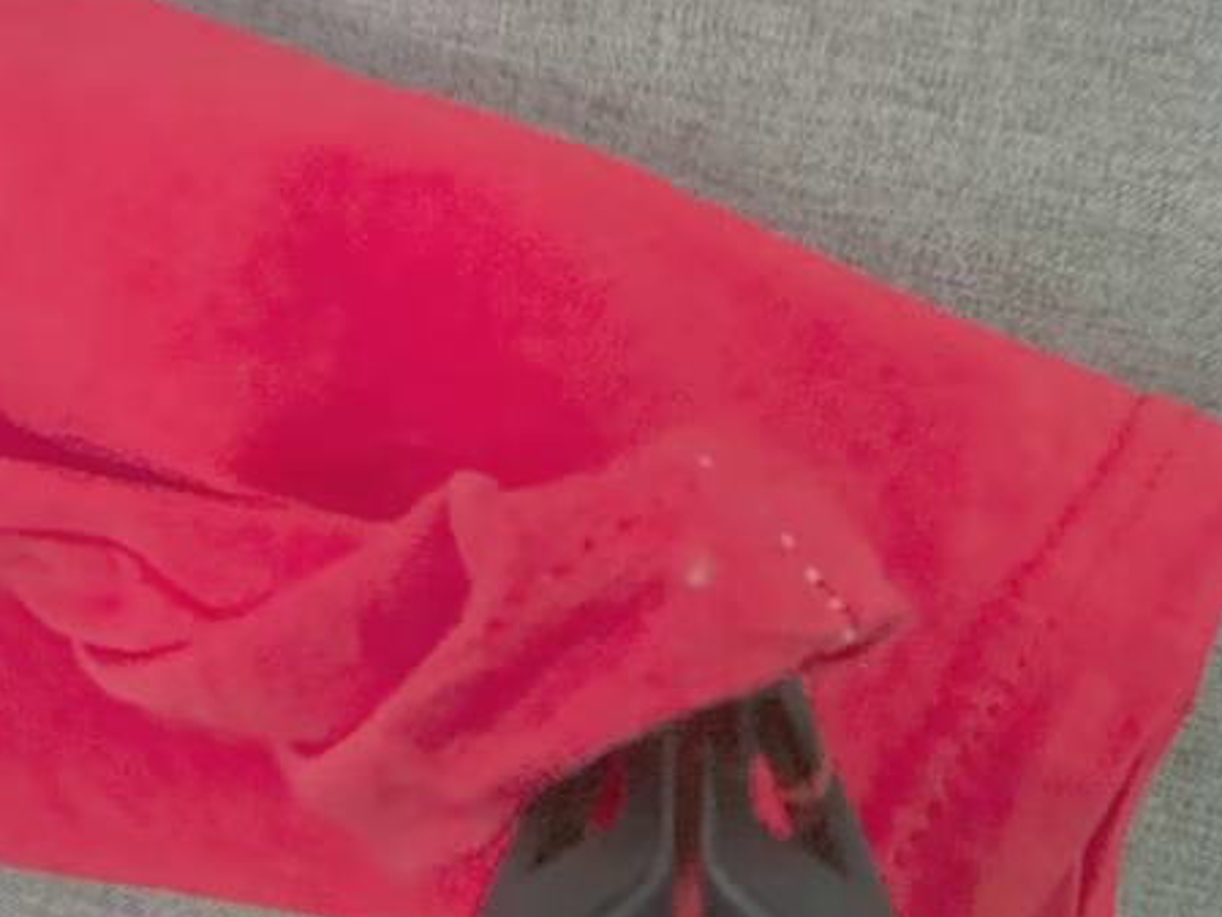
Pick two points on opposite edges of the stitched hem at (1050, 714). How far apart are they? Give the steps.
Physical size ≈ 2.3 cm
Opposite edges: (952, 679), (1164, 756)
Apparent size = √((1164 - 952)² + (756 - 679)²) = 226 px
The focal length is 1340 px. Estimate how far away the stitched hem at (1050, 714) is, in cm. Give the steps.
Depth = focal length · physical size / apparent size = 1340 · 2.3 / 226 = 13.6 cm
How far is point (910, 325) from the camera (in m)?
0.139
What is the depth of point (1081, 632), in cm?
14.0
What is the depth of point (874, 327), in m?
0.139
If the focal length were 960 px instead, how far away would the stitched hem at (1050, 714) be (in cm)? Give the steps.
Depth = focal length · physical size / apparent size = 960 · 2.3 / 226 = 9.8 cm
